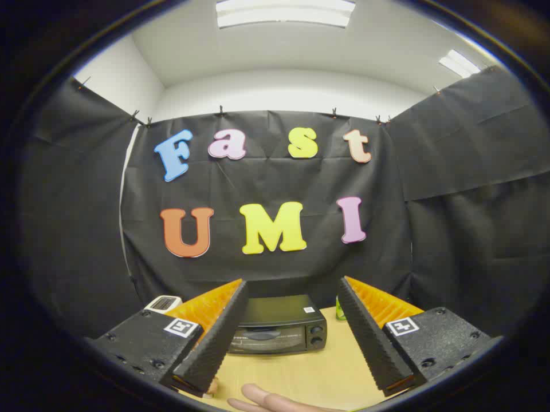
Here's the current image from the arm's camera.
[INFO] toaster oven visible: 1
